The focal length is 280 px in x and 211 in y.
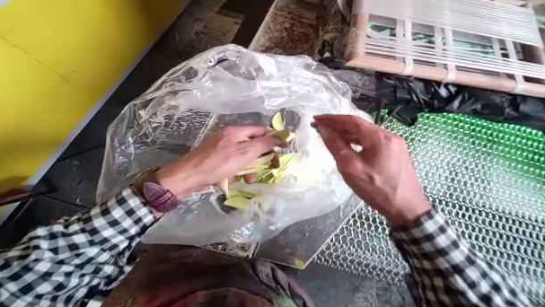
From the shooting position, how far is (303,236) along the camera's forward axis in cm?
47.6

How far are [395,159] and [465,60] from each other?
0.26 meters

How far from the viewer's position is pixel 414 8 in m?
0.37

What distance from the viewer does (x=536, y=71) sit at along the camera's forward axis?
0.38 metres

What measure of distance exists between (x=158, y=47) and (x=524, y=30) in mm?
1544

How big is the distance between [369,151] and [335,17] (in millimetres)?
299

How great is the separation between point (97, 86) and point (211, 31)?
2.355ft

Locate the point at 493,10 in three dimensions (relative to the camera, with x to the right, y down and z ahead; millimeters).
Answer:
(350, -293, 391)

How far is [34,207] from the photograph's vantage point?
1.19 metres

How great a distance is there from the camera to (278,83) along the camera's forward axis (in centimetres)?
32.7

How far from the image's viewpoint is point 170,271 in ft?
1.79

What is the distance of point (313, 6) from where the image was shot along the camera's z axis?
52.4 cm

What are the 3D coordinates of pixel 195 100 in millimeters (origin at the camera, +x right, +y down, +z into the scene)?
(-91, -82, 323)

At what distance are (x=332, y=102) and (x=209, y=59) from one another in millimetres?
176

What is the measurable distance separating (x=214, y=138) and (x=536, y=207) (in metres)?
0.62

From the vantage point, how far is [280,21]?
51.6 centimetres

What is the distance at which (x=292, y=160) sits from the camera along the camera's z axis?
44.2 centimetres

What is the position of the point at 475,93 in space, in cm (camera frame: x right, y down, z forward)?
(28.4, -11.1, 38.5)
